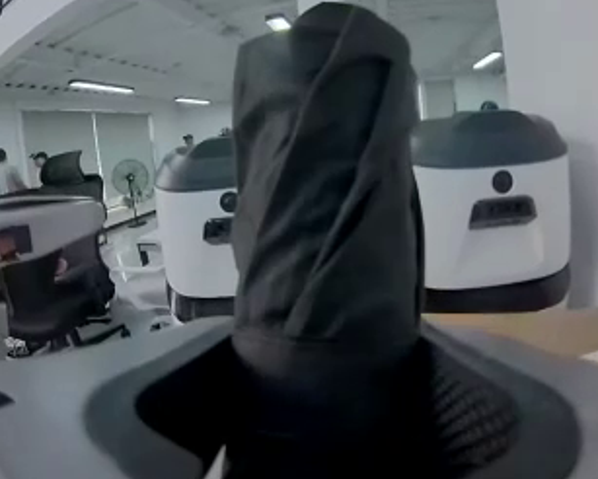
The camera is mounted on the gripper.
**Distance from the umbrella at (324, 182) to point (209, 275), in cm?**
75.8cm.

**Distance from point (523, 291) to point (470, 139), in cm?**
39.9cm.

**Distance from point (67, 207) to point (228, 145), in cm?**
54.3cm.

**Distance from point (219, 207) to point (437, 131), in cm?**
55.4cm.

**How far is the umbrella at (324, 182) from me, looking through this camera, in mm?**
82mm.

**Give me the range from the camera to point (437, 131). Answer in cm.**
58.3cm.

